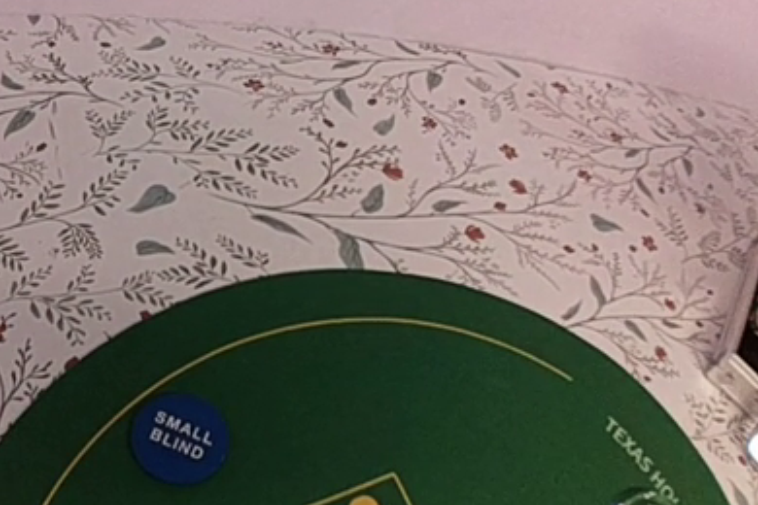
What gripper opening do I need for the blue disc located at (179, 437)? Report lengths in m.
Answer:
About 0.049 metres across.
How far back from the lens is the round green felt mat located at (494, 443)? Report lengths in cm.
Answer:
It's roughly 35.5 centimetres from the lens.
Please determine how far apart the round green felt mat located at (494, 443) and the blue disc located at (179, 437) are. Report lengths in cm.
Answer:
Estimated: 17.5 centimetres.
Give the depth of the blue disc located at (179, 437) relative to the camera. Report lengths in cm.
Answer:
Looks like 31.7 centimetres.
